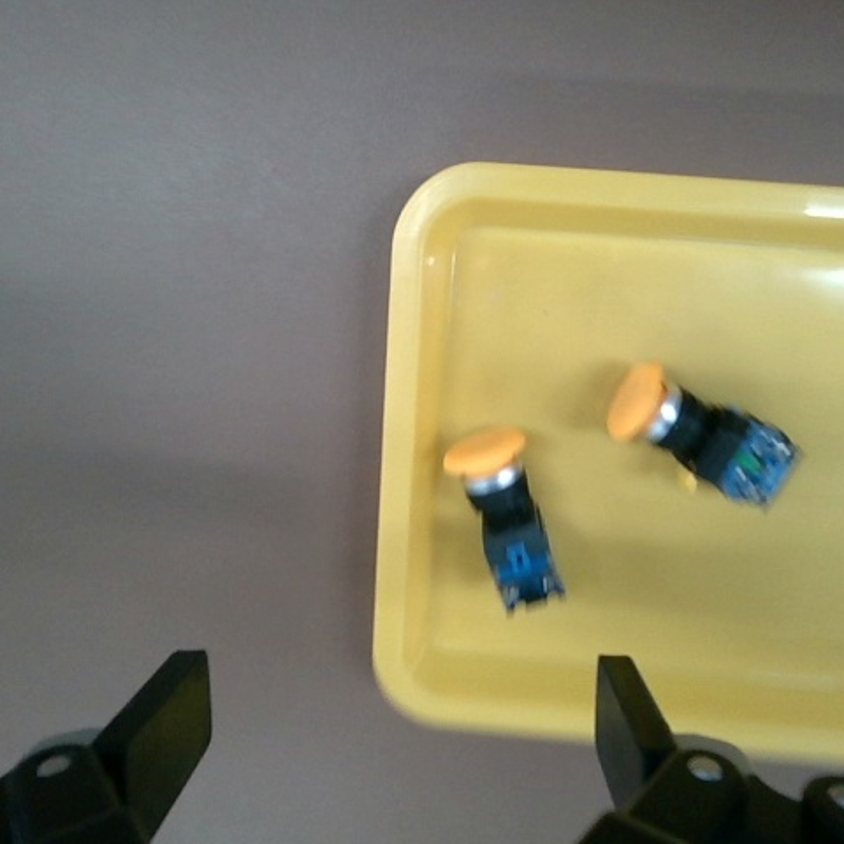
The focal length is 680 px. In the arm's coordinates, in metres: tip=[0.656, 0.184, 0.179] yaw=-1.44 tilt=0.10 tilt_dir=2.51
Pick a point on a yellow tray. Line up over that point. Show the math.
Yellow tray: at (830, 625)
Going straight down, the gripper lands at: (453, 478)
Gap right in the image ≈ 0.193 m
Gap up in the image ≈ -0.079 m
Image right, in the arm's axes = (cos(yaw), sin(yaw)) = (cos(-1.44), sin(-1.44)) = (0.130, -0.991)
Image up, in the arm's axes = (-sin(yaw), cos(yaw)) = (0.991, 0.130)
Move = gap right * image right + gap up * image up = 0.193 * (0.130, -0.991) + (-0.079) * (0.991, 0.130) = (-0.053, -0.202) m
New position = tip + move = (0.656, 0.184) + (-0.053, -0.202) = (0.603, -0.018) m
Length of the move = sqrt((-0.053)^2 + (-0.202)^2) = 0.209 m
Lined up before moving (within 0.02 m)? 0.209 >= 0.02, so no
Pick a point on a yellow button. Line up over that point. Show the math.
Yellow button: at (491, 449)
Going straight down, the gripper lands at: (453, 478)
Gap right in the image ≈ 0.020 m
Gap up in the image ≈ 0.020 m
Image right, in the arm's axes = (cos(yaw), sin(yaw)) = (cos(-1.44), sin(-1.44)) = (0.130, -0.991)
Image up, in the arm's axes = (-sin(yaw), cos(yaw)) = (0.991, 0.130)
Move = gap right * image right + gap up * image up = 0.020 * (0.130, -0.991) + 0.020 * (0.991, 0.130) = (0.022, -0.017) m
New position = tip + move = (0.656, 0.184) + (0.022, -0.017) = (0.678, 0.167) m
Length of the move = sqrt(0.022^2 + (-0.017)^2) = 0.028 m
Lined up before moving (within 0.02 m)? 0.028 >= 0.02, so no
